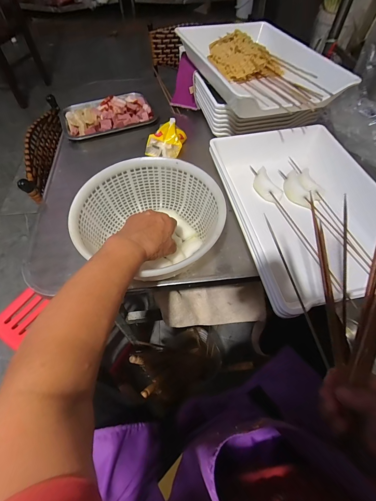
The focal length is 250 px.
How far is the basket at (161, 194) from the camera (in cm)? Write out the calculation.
Edges: (67, 219), (226, 219)
True span ≈ 27.9 cm
Apparent span = 226 − 67 = 159 px
Distance from the camera = focal length × true span ÷ apparent span = 250 × 27.9 ÷ 159 = 43.9 cm
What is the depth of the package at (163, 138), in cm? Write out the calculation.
Edges: (148, 138), (187, 138)
True span ≈ 9.7 cm
Apparent span = 187 − 148 = 39 px
Distance from the camera = focal length × true span ÷ apparent span = 250 × 9.7 ÷ 39 = 62.2 cm
